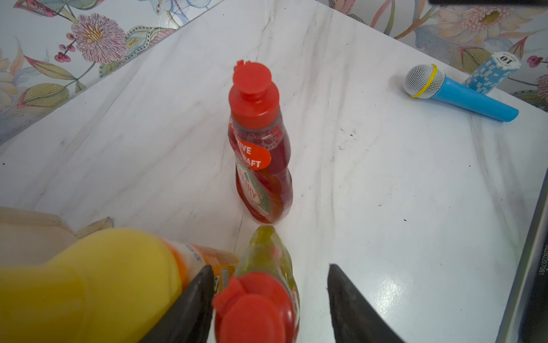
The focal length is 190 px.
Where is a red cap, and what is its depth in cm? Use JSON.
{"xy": [254, 95], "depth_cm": 9.7}
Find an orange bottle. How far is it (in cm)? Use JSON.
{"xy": [257, 135], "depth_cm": 11.3}
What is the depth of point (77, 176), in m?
0.302
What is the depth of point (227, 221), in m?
0.272
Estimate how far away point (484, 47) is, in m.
0.376
